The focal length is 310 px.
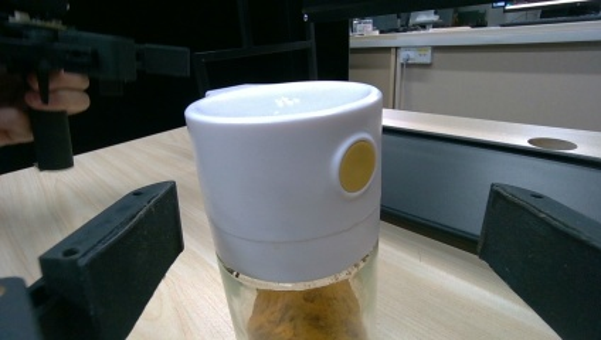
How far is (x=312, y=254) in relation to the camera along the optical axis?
0.281ft

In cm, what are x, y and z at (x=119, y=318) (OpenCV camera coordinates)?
(-3.9, 3.2, 6.7)

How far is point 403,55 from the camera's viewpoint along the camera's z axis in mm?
1662

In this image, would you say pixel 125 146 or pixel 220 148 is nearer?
pixel 220 148

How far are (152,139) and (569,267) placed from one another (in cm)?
60.7

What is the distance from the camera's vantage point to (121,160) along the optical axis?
47.3 centimetres

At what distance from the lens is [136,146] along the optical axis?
53.2 centimetres

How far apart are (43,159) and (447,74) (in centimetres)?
169.1

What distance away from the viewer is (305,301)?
9.2 cm

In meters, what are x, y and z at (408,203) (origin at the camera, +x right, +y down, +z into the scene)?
(0.105, 0.032, 0.296)

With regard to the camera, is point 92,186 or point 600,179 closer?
point 600,179

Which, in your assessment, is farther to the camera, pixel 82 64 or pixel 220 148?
pixel 82 64

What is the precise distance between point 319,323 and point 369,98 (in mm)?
70

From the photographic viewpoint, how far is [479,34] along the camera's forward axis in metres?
1.410

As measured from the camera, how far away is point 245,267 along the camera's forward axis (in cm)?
9.3

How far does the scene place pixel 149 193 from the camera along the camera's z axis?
83 millimetres

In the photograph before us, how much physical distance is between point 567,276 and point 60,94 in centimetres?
32.4
